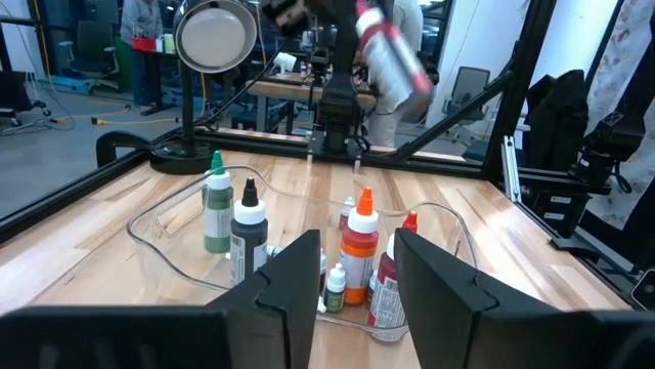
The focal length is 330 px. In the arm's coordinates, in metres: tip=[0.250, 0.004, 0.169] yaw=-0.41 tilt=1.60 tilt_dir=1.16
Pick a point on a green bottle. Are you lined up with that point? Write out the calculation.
Green bottle: at (216, 203)
Spot straight below the gripper: below the picture
Error right in the picture ≈ -0.127 m
Error up in the picture ≈ 0.246 m
Picture right, in the arm's axes = (cos(yaw), sin(yaw)) = (cos(-0.41), sin(-0.41)) = (0.917, -0.399)
Picture up, in the arm's axes = (-sin(yaw), cos(yaw)) = (0.399, 0.917)
Move = error right × picture right + error up × picture up = -0.127 × (0.917, -0.399) + 0.246 × (0.399, 0.917) = (-0.018, 0.276) m
Goal = tip + move = (0.250, 0.004) + (-0.018, 0.276) = (0.232, 0.280) m
Length of the move = √((-0.018)² + 0.276²) = 0.277 m
Lined up (within 0.02 m)? 0.277 ≥ 0.02, so no
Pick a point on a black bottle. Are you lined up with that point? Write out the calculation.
Black bottle: at (248, 228)
Spot straight below the gripper: below the picture
Error right in the picture ≈ -0.068 m
Error up in the picture ≈ 0.142 m
Picture right, in the arm's axes = (cos(yaw), sin(yaw)) = (cos(-0.41), sin(-0.41)) = (0.917, -0.399)
Picture up, in the arm's axes = (-sin(yaw), cos(yaw)) = (0.399, 0.917)
Move = error right × picture right + error up × picture up = -0.068 × (0.917, -0.399) + 0.142 × (0.399, 0.917) = (-0.006, 0.157) m
Goal = tip + move = (0.250, 0.004) + (-0.006, 0.157) = (0.244, 0.161) m
Length of the move = √((-0.006)² + 0.157²) = 0.157 m
Lined up (within 0.02 m)? 0.157 ≥ 0.02, so no
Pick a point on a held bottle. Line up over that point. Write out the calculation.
Held bottle: at (391, 51)
Spot straight below the gripper: below the picture
Error right in the picture ≈ 0.032 m
Error up in the picture ≈ 0.196 m
Picture right, in the arm's axes = (cos(yaw), sin(yaw)) = (cos(-0.41), sin(-0.41)) = (0.917, -0.399)
Picture up, in the arm's axes = (-sin(yaw), cos(yaw)) = (0.399, 0.917)
Move = error right × picture right + error up × picture up = 0.032 × (0.917, -0.399) + 0.196 × (0.399, 0.917) = (0.108, 0.167) m
Goal = tip + move = (0.250, 0.004) + (0.108, 0.167) = (0.358, 0.171) m
Length of the move = √(0.108² + 0.167²) = 0.199 m
Lined up to begin with (within 0.02 m)? 0.199 ≥ 0.02, so no
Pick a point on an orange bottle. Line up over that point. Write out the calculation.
Orange bottle: at (358, 246)
Spot straight below the gripper: below the picture
Error right in the picture ≈ 0.028 m
Error up in the picture ≈ 0.180 m
Picture right, in the arm's axes = (cos(yaw), sin(yaw)) = (cos(-0.41), sin(-0.41)) = (0.917, -0.399)
Picture up, in the arm's axes = (-sin(yaw), cos(yaw)) = (0.399, 0.917)
Move = error right × picture right + error up × picture up = 0.028 × (0.917, -0.399) + 0.180 × (0.399, 0.917) = (0.097, 0.154) m
Goal = tip + move = (0.250, 0.004) + (0.097, 0.154) = (0.347, 0.158) m
Length of the move = √(0.097² + 0.154²) = 0.182 m
Lined up to begin with (within 0.02 m)? 0.182 ≥ 0.02, so no
